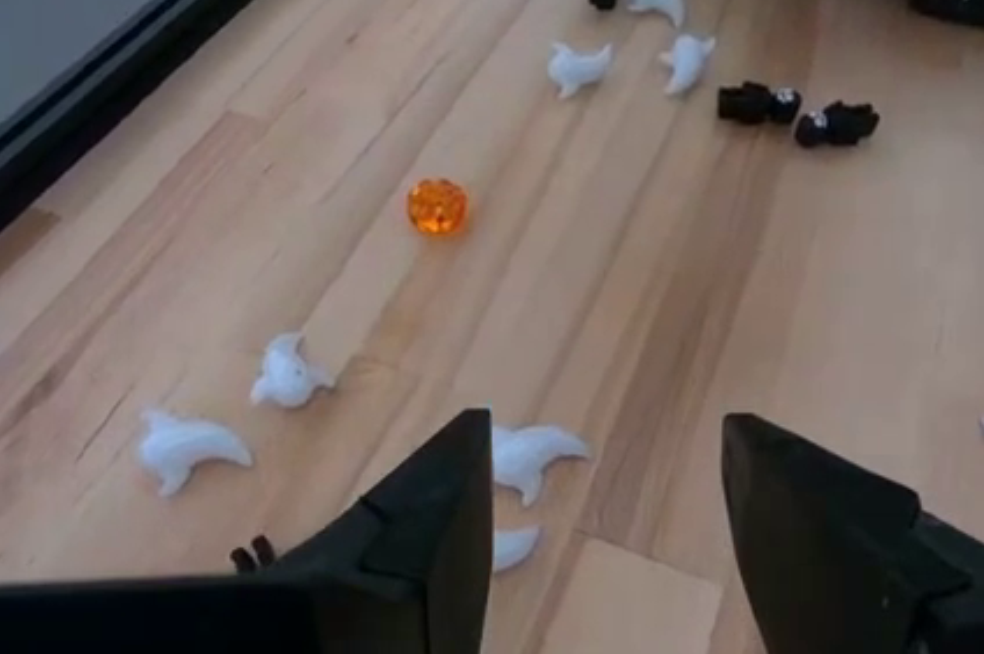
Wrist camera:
Reading the objects left to right like words in a sentence, does the white ghost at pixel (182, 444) come before or after the orange ball?
1: after
2: before

2

Which way should I push the white ghost to get it farther from the orange ball: left or right, from the camera's view?
1: right
2: left

2

